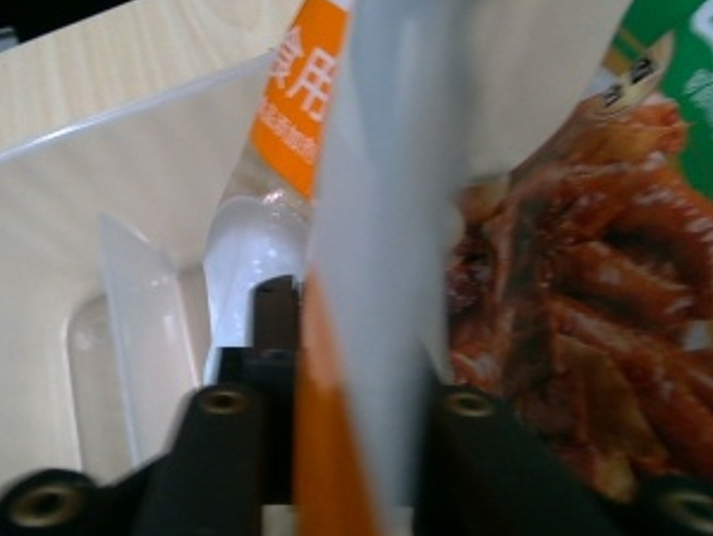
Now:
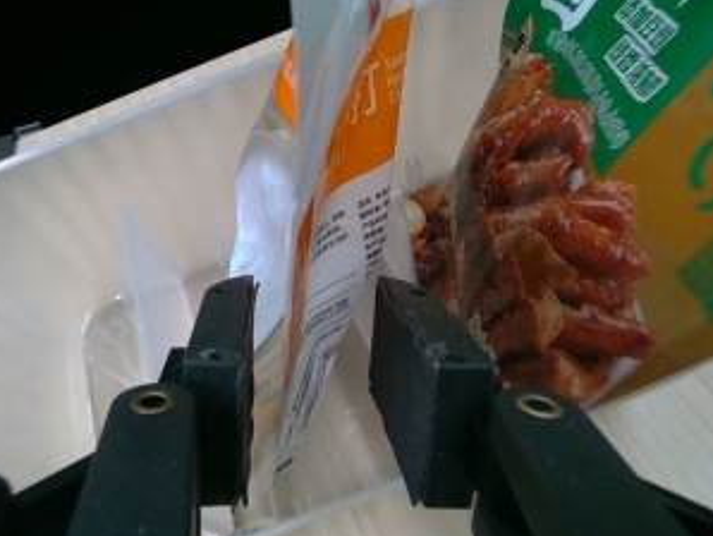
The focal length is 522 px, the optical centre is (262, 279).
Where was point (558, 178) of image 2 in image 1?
[666, 316]
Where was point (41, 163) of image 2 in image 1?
[0, 173]
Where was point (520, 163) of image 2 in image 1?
[610, 250]
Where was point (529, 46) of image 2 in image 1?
[659, 81]
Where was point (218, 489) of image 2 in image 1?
on the gripper
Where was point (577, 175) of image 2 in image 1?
[698, 330]
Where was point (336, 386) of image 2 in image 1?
hidden
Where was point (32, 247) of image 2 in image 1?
out of view
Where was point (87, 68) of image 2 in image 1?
out of view
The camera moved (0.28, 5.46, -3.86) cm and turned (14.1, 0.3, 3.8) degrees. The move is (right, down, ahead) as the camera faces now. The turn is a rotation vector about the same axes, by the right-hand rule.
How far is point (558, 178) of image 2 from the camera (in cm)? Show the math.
In image 1: (666, 316)
Lens distortion: small
Corrected for the turn = (666, 316) rotated by (-14.1, -0.3, -3.8) degrees = (685, 421)
Shift in y = 421 − 178 = 243 px
Pixels from centre = 421 − 279 = 142 px
Depth = (focal length × move down − pixels from centre × move ahead) ÷ shift = (522 × 5.46 − 142 × (-3.86)) ÷ 243 = (2850.12 − (-548.12)) ÷ 243 = 3398.24 ÷ 243 = 14.0 cm
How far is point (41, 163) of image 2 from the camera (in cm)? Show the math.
In image 1: (0, 173)
Lens distortion: small
Corrected for the turn = (0, 173) rotated by (-14.1, -0.3, -3.8) degrees = (-2, 320)
Shift in y = 320 − 163 = 157 px
Pixels from centre = 320 − 279 = 41 px
Depth = (focal length × move down − pixels from centre × move ahead) ÷ shift = (522 × 5.46 − 41 × (-3.86)) ÷ 157 = (2850.12 − (-158.26)) ÷ 157 = 3008.38 ÷ 157 = 19.2 cm
